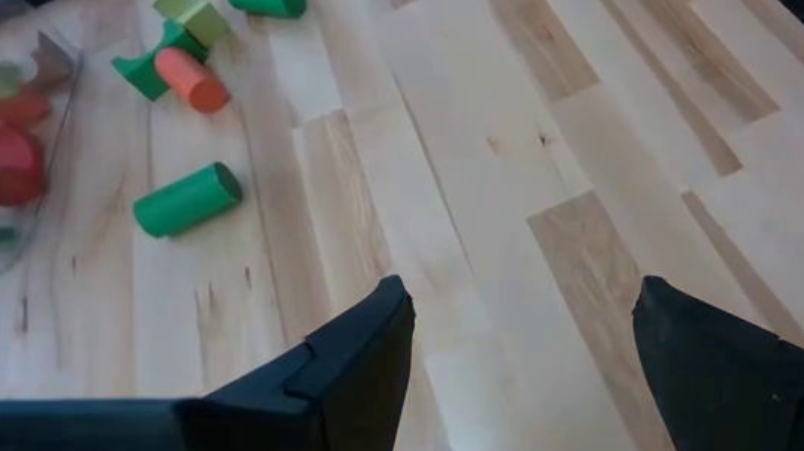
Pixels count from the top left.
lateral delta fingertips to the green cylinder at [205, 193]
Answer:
left: 19.2 cm
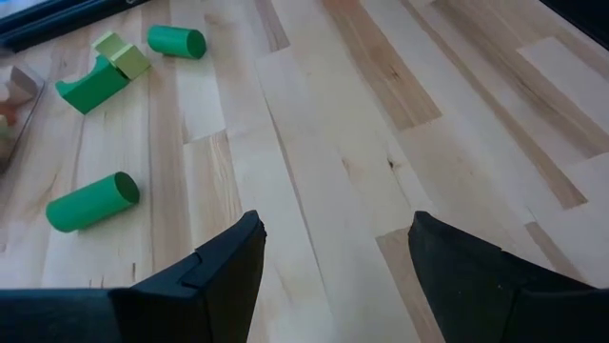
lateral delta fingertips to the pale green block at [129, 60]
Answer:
left: 21.1 cm
